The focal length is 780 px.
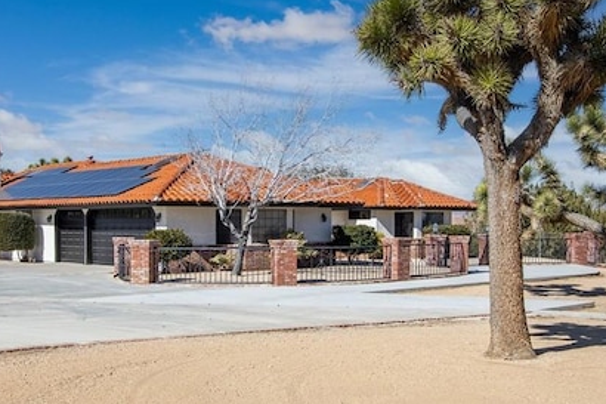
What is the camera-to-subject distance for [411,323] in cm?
1522

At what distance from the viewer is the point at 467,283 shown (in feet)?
79.1

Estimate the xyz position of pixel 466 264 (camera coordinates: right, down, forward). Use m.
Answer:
(5.74, 2.18, 27.67)

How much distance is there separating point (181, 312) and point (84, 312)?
199 cm

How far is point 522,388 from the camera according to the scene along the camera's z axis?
29.0 ft

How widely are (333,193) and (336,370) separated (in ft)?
71.9

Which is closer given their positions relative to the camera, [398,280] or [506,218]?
[506,218]

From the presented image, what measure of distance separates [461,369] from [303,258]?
61.4ft

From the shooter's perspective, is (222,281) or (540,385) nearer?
(540,385)

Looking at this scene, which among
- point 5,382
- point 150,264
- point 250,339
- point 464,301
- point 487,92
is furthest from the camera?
point 150,264

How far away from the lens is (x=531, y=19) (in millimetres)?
10362

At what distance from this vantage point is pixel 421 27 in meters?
11.2

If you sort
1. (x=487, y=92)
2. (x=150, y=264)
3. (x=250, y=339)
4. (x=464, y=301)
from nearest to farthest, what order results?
1. (x=487, y=92)
2. (x=250, y=339)
3. (x=464, y=301)
4. (x=150, y=264)

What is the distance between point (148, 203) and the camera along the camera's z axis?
1090 inches

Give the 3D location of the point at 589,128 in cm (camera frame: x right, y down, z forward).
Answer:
(706, -183, 1947)

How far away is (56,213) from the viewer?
33239mm

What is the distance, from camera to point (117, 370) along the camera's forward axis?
9.54 m

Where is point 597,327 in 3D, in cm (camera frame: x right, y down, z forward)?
(557, 238, 1496)

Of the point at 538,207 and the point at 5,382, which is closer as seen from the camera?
the point at 5,382

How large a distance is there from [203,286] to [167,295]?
2479 millimetres

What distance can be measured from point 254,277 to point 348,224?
1274 centimetres

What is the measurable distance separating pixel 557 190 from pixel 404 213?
60.7 ft

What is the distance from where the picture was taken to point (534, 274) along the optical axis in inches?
1131
